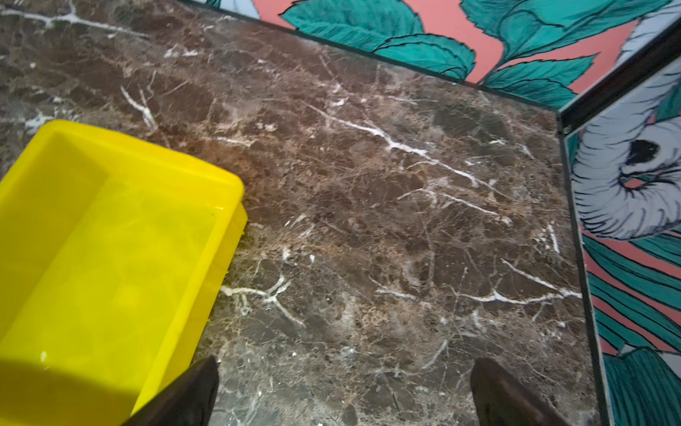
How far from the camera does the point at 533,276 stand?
12.74 inches

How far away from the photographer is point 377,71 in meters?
0.406

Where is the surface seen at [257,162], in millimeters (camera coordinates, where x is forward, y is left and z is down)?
(325, 105, -59)

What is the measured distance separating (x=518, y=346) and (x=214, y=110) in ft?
1.534

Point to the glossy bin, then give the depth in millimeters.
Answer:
[202,290], 209 millimeters

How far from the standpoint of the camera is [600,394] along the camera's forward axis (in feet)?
0.934

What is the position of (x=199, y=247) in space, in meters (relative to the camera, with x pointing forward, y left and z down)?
(0.272, 0.151, 0.034)

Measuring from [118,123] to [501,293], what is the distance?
513mm

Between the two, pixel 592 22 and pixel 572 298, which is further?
pixel 592 22

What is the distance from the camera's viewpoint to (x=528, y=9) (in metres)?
0.357

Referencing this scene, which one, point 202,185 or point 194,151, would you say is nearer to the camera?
point 202,185

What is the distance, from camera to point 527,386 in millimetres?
276

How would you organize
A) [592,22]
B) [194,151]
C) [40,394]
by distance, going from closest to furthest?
[40,394], [194,151], [592,22]

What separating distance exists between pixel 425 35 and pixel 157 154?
1.327ft

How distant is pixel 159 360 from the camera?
0.174m

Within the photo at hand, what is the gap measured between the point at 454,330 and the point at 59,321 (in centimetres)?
39.2

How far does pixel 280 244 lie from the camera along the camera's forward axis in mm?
292

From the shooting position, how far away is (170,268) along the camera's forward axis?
0.856 ft
